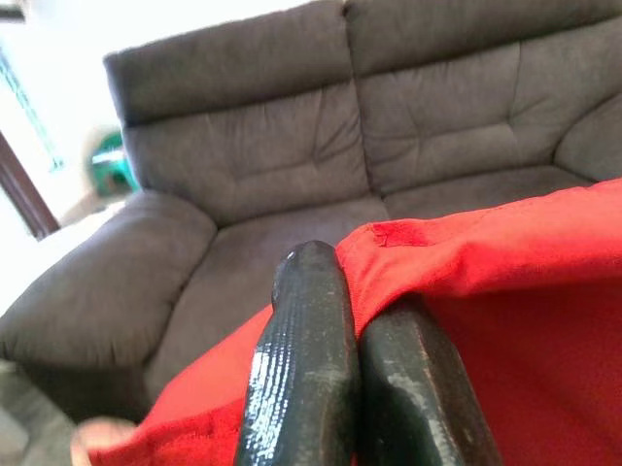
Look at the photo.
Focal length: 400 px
Give a pixel on the red fabric, and its distance along the optical axis in m.
(x=505, y=263), 0.06 meters
How far does the camera sit from the surface at (x=567, y=213)? No need to be exact. Reply in plain English.
Maybe 0.07 meters.
